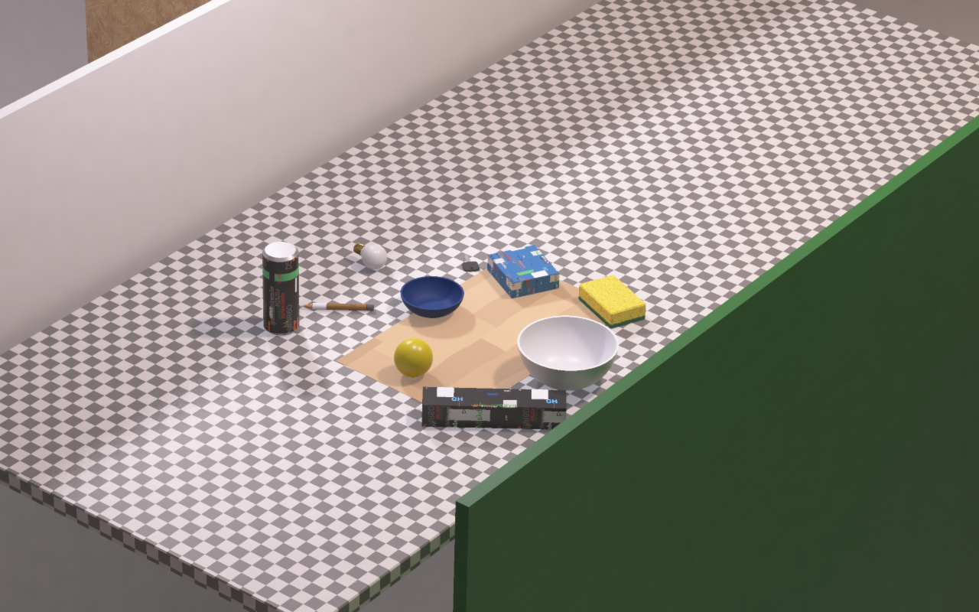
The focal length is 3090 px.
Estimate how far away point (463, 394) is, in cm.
436.2
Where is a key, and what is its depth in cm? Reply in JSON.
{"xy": [469, 265], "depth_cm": 472.5}
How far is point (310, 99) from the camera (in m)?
4.93
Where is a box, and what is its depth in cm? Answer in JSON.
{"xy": [523, 271], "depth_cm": 466.4}
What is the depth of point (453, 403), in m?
4.34
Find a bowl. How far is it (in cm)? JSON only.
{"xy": [431, 296], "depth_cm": 464.0}
